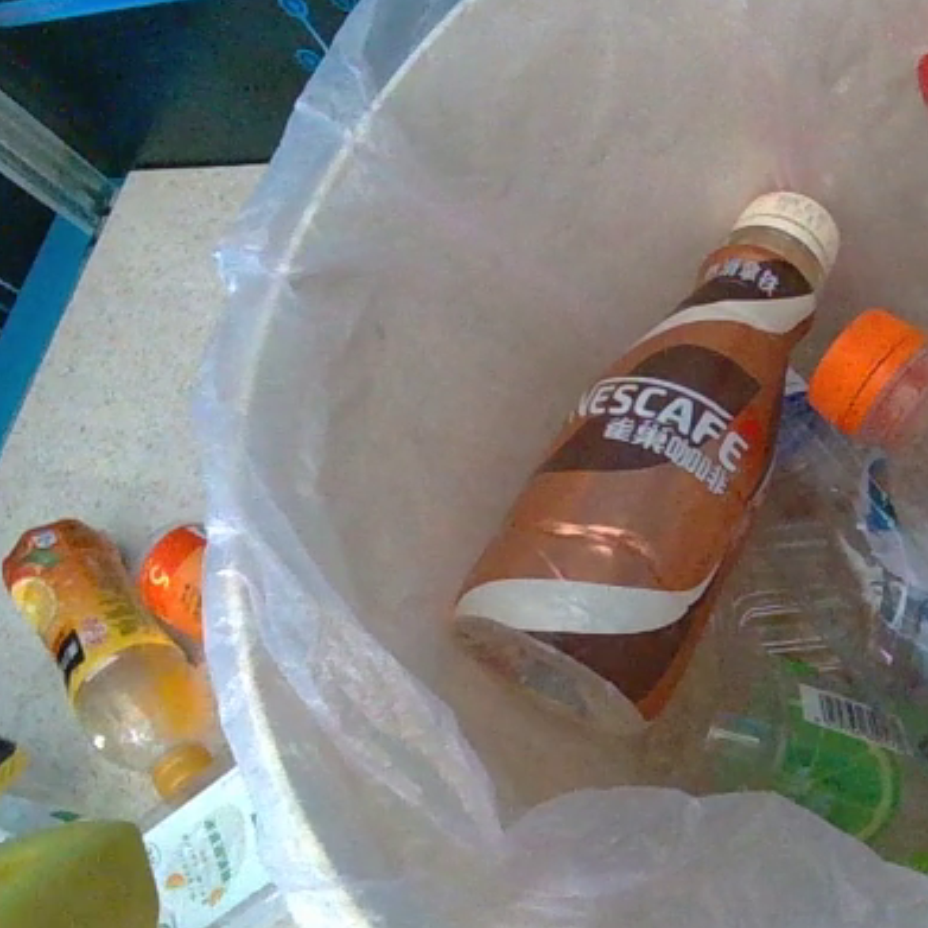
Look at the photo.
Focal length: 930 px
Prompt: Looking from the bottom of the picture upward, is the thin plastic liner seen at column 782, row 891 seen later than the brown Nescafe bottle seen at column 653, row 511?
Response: no

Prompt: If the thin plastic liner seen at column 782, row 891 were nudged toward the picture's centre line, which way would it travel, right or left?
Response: left

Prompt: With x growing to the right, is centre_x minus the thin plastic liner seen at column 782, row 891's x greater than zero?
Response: no

